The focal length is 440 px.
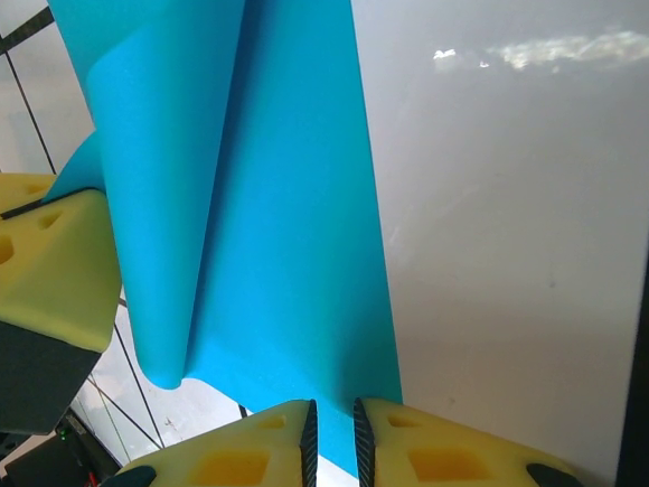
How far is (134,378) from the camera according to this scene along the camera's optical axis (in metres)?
0.219

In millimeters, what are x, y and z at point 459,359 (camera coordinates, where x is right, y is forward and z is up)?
(21, 69, -18)

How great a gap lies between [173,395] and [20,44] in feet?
0.460

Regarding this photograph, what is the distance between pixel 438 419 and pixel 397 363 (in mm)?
12

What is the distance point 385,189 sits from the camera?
0.066 meters

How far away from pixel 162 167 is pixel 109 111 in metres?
0.012

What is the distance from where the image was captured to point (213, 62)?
0.069 m

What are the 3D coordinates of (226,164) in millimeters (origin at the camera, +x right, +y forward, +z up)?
(-20, 90, 16)

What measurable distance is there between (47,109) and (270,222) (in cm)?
11.8

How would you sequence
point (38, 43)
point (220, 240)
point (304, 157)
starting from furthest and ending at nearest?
point (38, 43)
point (220, 240)
point (304, 157)

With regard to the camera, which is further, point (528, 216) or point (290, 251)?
point (290, 251)

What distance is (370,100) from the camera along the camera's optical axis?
0.205 feet

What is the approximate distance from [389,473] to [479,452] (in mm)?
16

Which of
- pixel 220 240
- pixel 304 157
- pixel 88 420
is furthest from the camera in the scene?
pixel 88 420

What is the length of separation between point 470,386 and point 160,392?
16.5 centimetres

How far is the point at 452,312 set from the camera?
0.218 feet

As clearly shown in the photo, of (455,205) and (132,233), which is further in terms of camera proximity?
(132,233)

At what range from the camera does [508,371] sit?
6.3cm

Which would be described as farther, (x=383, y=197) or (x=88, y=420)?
(x=88, y=420)

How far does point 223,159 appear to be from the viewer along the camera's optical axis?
91 millimetres

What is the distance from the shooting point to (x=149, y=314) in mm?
106

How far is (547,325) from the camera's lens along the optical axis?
2.22 inches

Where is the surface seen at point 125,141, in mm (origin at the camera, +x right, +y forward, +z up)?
(-33, 75, 17)
